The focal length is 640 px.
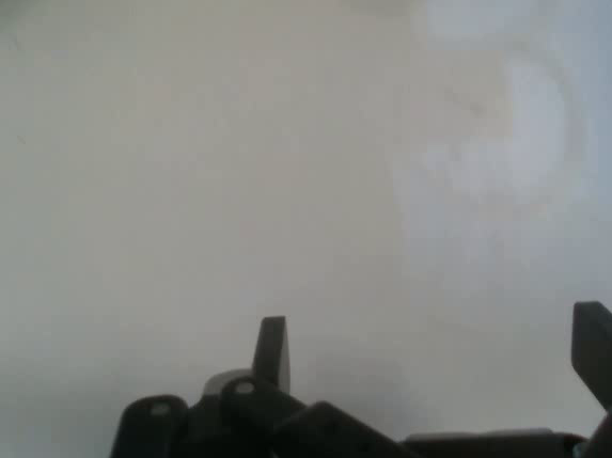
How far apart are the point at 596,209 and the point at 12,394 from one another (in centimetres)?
31.3

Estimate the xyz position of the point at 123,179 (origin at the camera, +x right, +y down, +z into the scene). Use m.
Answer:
(-0.094, -0.025, 0.335)

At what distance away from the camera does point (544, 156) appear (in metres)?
0.334

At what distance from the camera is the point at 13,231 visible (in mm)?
334

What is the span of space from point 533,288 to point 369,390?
0.099 meters

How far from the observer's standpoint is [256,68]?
13.21 inches

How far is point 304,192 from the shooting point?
335 mm

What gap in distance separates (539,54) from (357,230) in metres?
0.131

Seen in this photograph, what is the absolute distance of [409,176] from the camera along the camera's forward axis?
335 mm

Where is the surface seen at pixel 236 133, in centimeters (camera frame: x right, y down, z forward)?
(-3.6, -5.0, 33.5)

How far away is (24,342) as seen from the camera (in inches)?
13.15

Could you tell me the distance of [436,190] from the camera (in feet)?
1.097

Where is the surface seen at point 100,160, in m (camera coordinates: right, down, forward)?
(-0.106, -0.035, 0.334)

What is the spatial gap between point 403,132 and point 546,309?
116mm

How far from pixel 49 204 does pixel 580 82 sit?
0.918 ft

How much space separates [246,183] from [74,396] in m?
0.140

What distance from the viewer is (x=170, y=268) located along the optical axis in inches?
13.17

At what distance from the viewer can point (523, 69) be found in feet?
1.098
